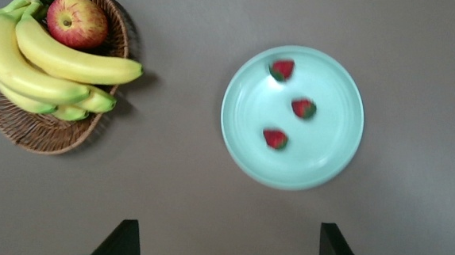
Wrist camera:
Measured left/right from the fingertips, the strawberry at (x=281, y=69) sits 5 centimetres to the right.
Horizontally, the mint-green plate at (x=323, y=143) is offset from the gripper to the right.
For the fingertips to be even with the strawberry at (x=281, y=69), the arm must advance 27 centimetres.
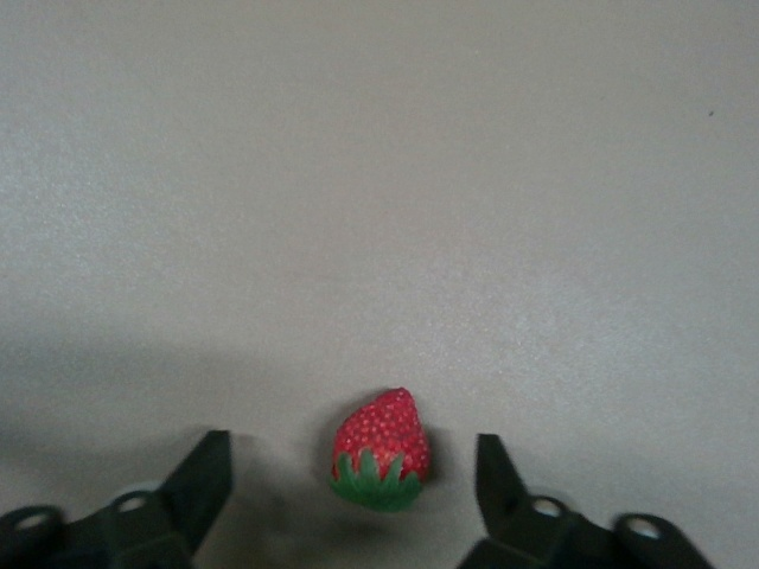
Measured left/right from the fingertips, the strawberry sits 1 centimetre to the right.
